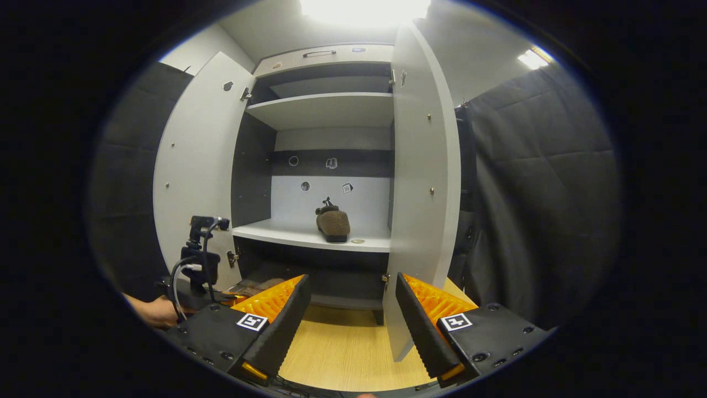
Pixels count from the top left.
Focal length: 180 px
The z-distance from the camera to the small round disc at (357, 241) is 460 millimetres.
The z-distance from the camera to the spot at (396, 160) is 387 millimetres.
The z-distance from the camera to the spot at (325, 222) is 446 millimetres.
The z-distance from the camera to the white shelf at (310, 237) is 479 millimetres.
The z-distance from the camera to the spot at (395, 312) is 265 millimetres.
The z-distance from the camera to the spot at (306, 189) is 693 millimetres.
